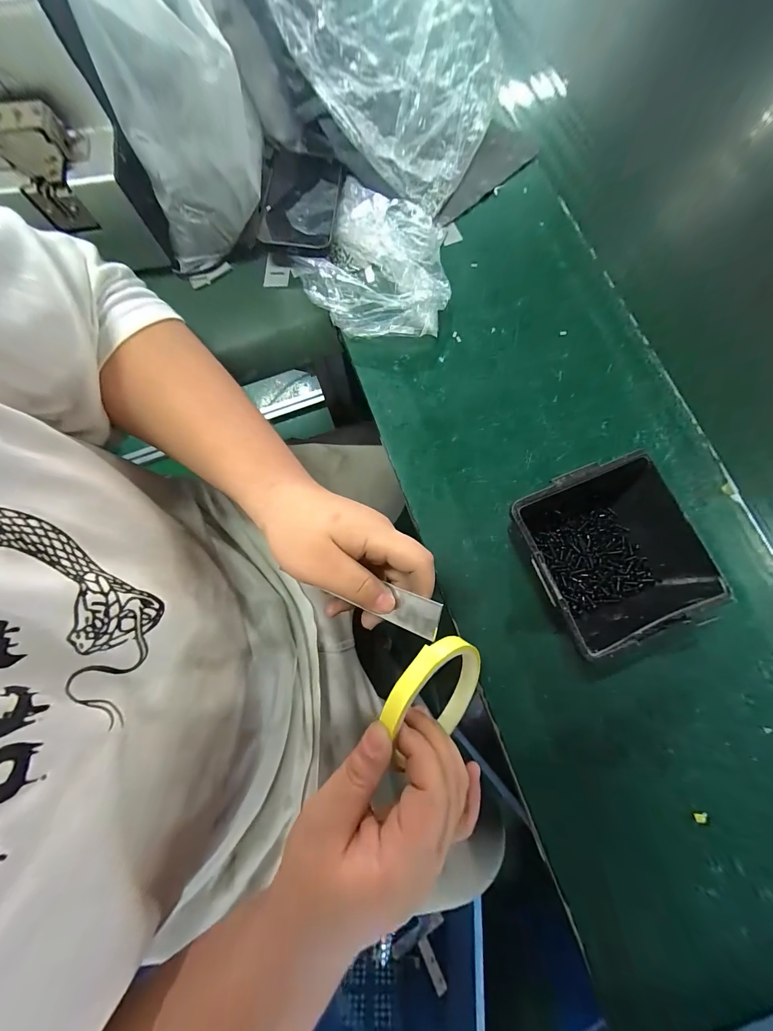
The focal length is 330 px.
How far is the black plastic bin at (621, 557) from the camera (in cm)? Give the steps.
Opposite edges: (577, 469), (659, 632)
Actual size: about 14.4 cm
Size in the image = sqrt((659 - 577)^2 + (632 - 469)^2) = 182 px
Depth = focal length * actual size / size in the image = 330 * 14.4 / 182 = 26.1 cm
